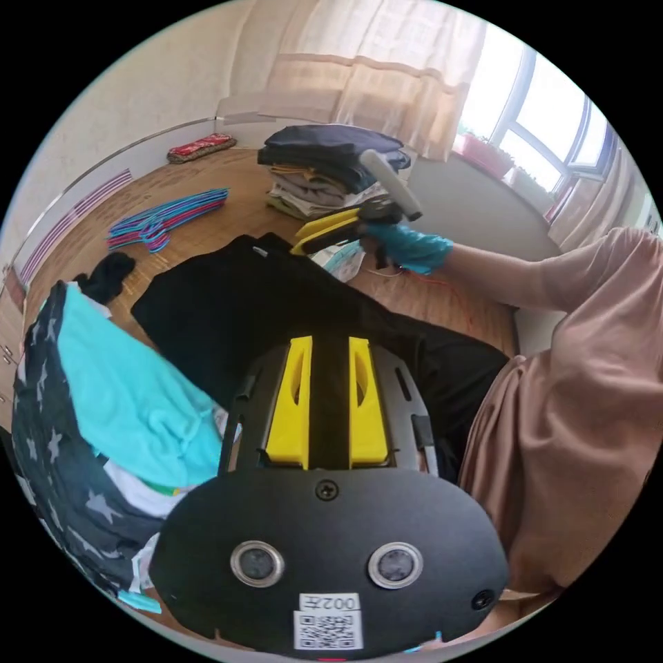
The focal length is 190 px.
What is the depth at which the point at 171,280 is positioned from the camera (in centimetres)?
32.0

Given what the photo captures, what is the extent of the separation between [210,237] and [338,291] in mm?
411

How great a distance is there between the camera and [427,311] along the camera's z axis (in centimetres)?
126.1

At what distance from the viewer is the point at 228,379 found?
271 mm

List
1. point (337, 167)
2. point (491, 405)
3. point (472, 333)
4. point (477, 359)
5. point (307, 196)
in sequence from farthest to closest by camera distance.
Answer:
1. point (472, 333)
2. point (307, 196)
3. point (337, 167)
4. point (477, 359)
5. point (491, 405)

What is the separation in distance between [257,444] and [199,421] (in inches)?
9.65

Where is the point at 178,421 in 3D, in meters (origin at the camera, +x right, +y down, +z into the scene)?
(-0.223, 0.120, 0.211)

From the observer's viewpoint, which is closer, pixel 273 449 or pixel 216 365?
pixel 273 449

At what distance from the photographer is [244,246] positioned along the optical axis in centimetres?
41.9

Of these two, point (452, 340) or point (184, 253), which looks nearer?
point (452, 340)

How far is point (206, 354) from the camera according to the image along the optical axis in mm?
276

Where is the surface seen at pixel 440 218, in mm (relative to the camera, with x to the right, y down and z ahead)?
(896, -997, 1320)

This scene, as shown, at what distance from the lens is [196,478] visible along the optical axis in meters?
0.19

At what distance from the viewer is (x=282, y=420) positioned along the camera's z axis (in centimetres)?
7.1

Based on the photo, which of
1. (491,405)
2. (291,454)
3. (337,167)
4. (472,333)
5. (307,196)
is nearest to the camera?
(291,454)

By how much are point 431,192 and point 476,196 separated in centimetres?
36.4

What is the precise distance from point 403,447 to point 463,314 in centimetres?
164.7

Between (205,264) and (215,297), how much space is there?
11.7cm

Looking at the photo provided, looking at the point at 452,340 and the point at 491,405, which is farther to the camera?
the point at 452,340

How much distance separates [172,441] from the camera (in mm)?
191

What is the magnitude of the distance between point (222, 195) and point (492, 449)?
3.019ft

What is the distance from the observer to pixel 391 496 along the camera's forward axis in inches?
1.71

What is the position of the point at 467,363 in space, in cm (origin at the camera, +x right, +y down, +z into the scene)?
(21.2, 4.2, 26.8)
